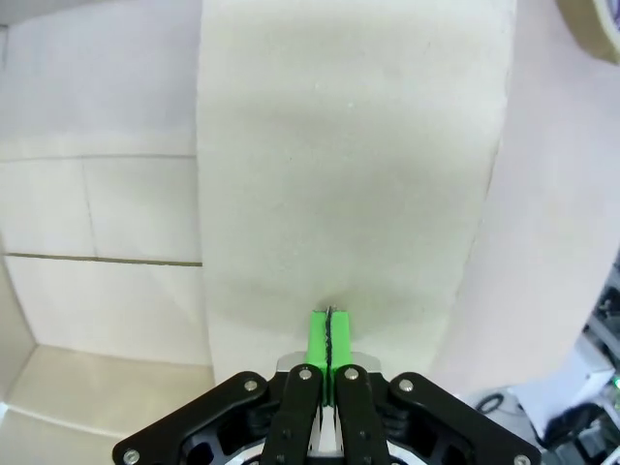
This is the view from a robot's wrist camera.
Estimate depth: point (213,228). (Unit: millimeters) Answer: I'd estimate 157 millimeters.
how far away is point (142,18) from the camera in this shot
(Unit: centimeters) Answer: 20.0 centimeters or so.
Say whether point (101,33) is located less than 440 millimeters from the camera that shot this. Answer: yes
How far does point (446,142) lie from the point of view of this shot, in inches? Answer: Roughly 5.3 inches.
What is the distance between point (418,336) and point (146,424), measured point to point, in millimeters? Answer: Approximately 257 millimeters.
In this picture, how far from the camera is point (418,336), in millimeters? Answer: Point (418,336) sits about 178 millimeters away.
